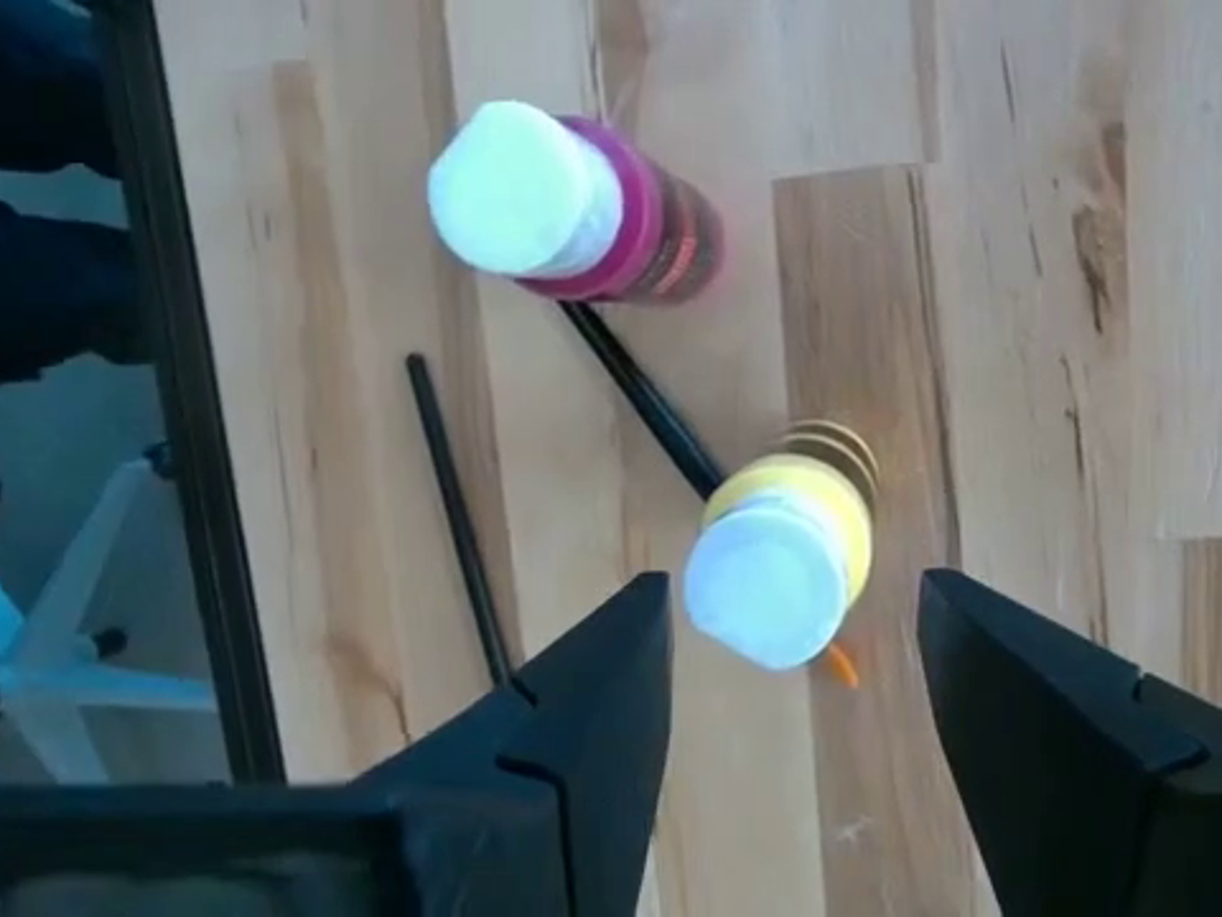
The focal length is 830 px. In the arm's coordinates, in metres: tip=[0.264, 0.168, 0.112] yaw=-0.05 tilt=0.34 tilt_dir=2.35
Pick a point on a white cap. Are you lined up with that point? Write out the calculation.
White cap: at (767, 554)
Spot straight below the gripper: (837, 552)
Error right in the picture ~ -0.011 m
Error up in the picture ~ -0.001 m
Picture right, in the arm's axes = (cos(yaw), sin(yaw)) = (cos(-0.05), sin(-0.05)) = (0.999, -0.050)
Picture up, in the arm's axes = (-sin(yaw), cos(yaw)) = (0.050, 0.999)
Move = error right * picture right + error up * picture up = -0.011 * (0.999, -0.050) + (-0.001) * (0.050, 0.999) = (-0.011, 0.000) m
Goal = tip + move = (0.264, 0.168) + (-0.011, 0.000) = (0.253, 0.168) m
Length of the move = sqrt((-0.011)**2 + 0.000**2) = 0.011 m
Lined up (within 0.02 m)? 0.011 < 0.02, so yes
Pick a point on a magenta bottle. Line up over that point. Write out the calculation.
Magenta bottle: at (568, 210)
Spot straight below the gripper: (837, 552)
Error right in the picture ~ -0.043 m
Error up in the picture ~ 0.055 m
Picture right, in the arm's axes = (cos(yaw), sin(yaw)) = (cos(-0.05), sin(-0.05)) = (0.999, -0.050)
Picture up, in the arm's axes = (-sin(yaw), cos(yaw)) = (0.050, 0.999)
Move = error right * picture right + error up * picture up = -0.043 * (0.999, -0.050) + 0.055 * (0.050, 0.999) = (-0.040, 0.057) m
Goal = tip + move = (0.264, 0.168) + (-0.040, 0.057) = (0.224, 0.225) m
Length of the move = sqrt((-0.040)**2 + 0.057**2) = 0.070 m
Already lined up (within 0.02 m)? 0.070 >= 0.02, so no
